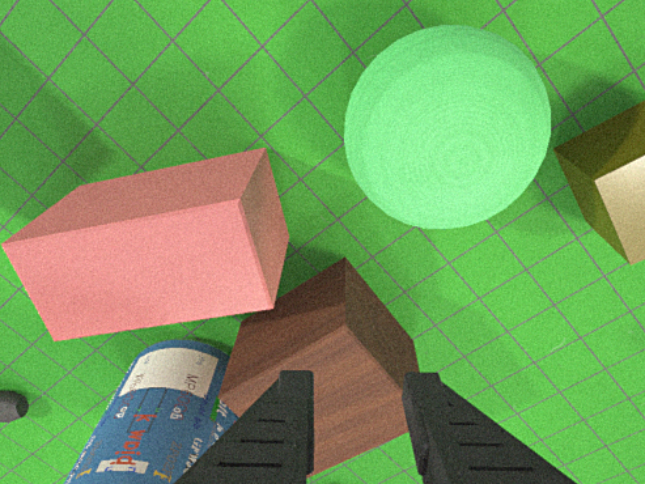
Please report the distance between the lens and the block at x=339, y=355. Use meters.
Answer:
0.149 metres, roughly.
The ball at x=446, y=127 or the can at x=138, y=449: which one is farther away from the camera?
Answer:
Farther: the can
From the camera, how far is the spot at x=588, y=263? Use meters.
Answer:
0.180 metres.
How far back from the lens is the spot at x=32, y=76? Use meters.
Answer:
I'd say 0.158 metres.
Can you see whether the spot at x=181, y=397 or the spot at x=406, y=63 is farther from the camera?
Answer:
That would be the spot at x=181, y=397.
